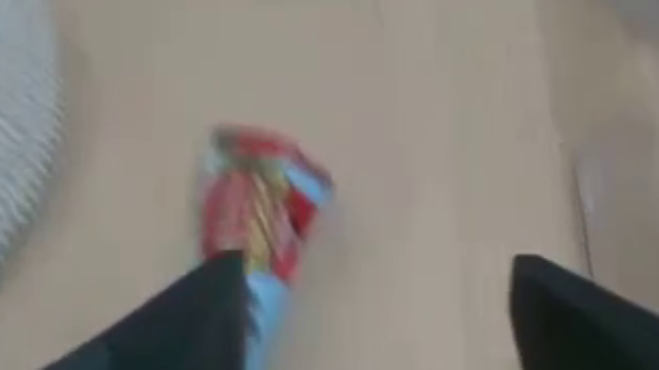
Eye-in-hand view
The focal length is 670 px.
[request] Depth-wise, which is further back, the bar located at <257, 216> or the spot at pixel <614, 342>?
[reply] the bar located at <257, 216>
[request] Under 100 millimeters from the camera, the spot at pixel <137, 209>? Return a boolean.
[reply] false
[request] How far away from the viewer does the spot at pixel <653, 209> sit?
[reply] Estimated at 26.8 centimeters.
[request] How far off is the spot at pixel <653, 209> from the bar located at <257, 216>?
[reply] Around 16.4 centimeters.
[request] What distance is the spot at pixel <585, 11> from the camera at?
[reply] Maybe 29.6 centimeters.
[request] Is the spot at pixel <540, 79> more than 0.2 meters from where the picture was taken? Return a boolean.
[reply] true
